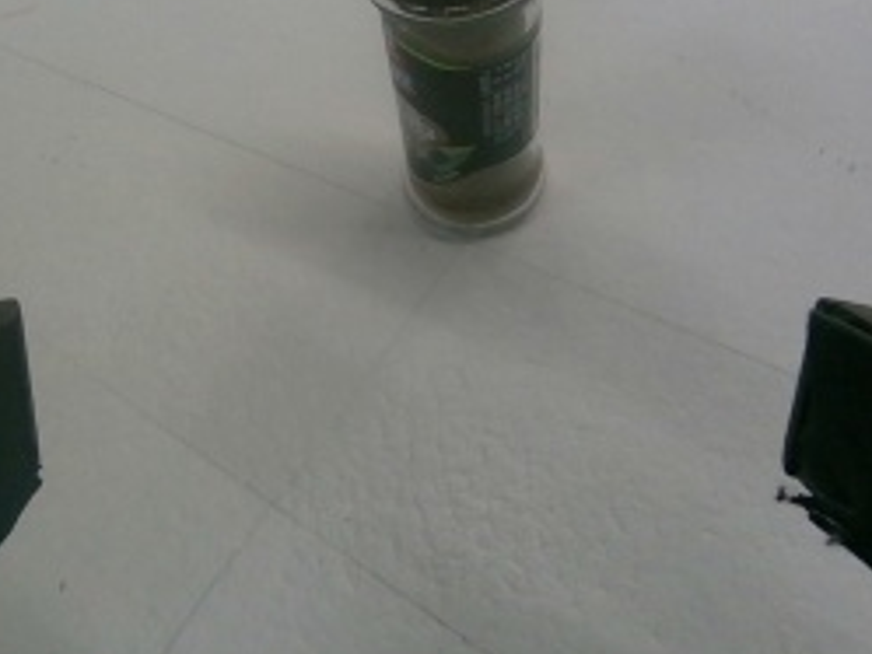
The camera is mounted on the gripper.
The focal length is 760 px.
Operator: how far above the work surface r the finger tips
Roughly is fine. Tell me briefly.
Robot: The tool tip's height over the work surface is 0.08 meters.
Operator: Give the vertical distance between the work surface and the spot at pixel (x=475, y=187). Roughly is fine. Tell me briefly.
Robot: Measured up from the work surface, the spot at pixel (x=475, y=187) is at 0.02 meters.
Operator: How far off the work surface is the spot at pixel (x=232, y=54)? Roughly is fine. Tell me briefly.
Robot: Relative to the work surface, the height of the spot at pixel (x=232, y=54) is 0.00 meters.
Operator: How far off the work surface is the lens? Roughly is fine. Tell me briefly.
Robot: The camera is 0.18 meters above the work surface.
